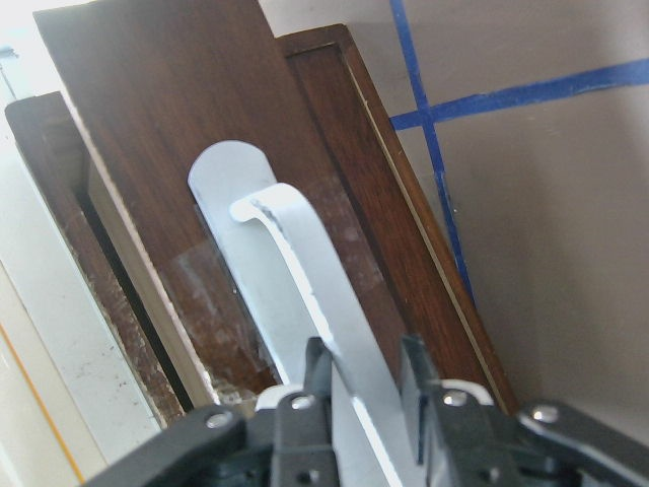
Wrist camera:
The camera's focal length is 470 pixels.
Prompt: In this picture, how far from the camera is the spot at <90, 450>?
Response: The camera is 8.7 in from the spot at <90, 450>.

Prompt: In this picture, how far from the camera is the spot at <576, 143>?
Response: The camera is 8.7 in from the spot at <576, 143>.

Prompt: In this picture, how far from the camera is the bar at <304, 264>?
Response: The camera is 5.4 in from the bar at <304, 264>.

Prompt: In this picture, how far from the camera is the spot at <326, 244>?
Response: The camera is 5.6 in from the spot at <326, 244>.

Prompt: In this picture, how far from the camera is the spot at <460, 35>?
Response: The camera is 9.7 in from the spot at <460, 35>.

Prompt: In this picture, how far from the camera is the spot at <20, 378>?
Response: The camera is 8.4 in from the spot at <20, 378>.

